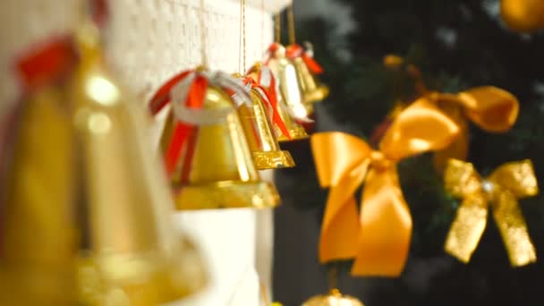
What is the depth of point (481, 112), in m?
0.798
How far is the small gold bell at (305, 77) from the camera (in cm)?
81.2
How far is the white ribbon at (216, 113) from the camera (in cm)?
61.3
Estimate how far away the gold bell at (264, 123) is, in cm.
66.0
